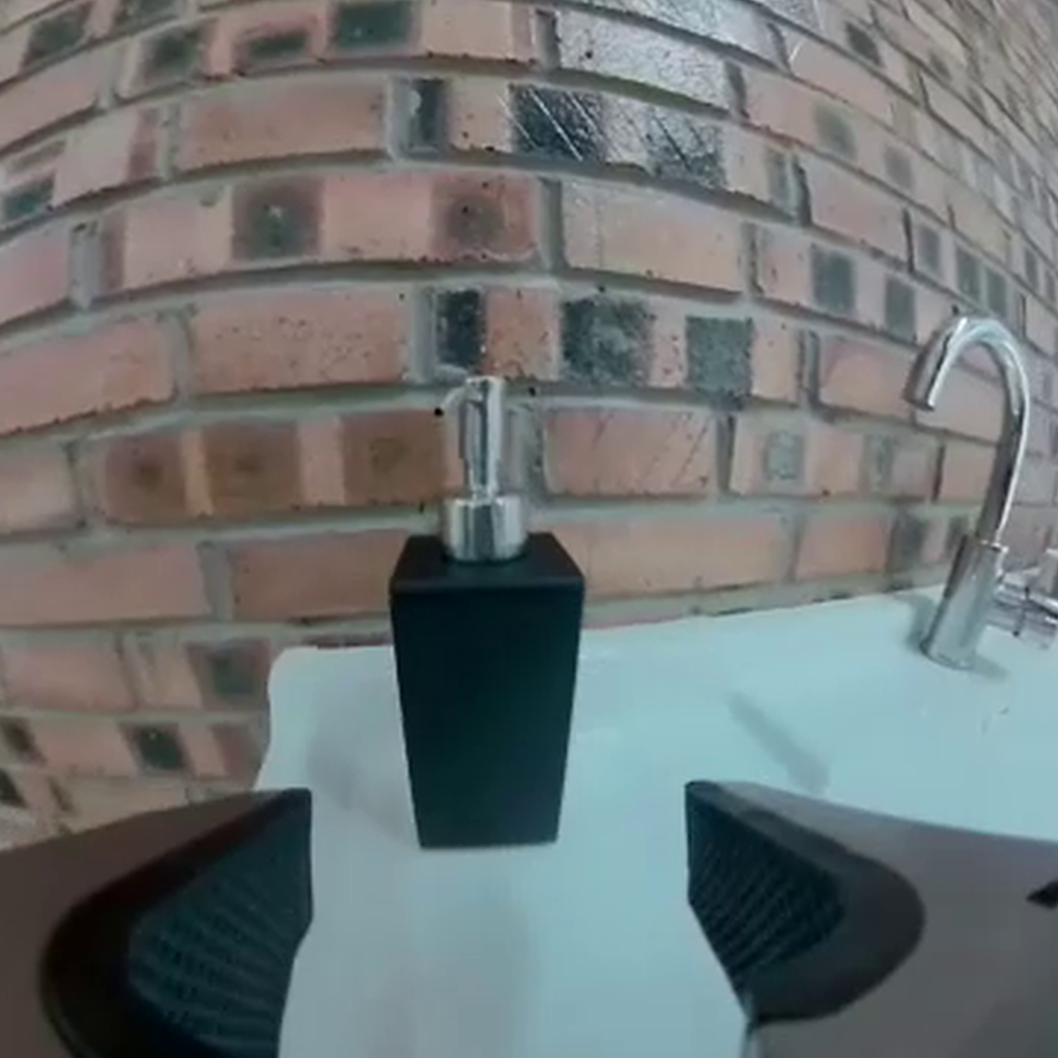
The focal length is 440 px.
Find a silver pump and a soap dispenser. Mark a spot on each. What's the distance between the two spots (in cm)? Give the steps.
Silver pump: pixel (483, 527), depth ~ 15.0 cm
Soap dispenser: pixel (483, 595), depth ~ 13.8 cm
Offset in the image plane ~ 2.2 cm
Depth offset = 15.0 - 13.8 = 1.2 cm
Distance = sqrt(offset in the image plane**2 + depth offset**2) = sqrt(2.2**2 + 1.2**2) = 2.5 cm
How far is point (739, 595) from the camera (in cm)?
29.5
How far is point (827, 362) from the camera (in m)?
0.25
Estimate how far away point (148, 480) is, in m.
0.20
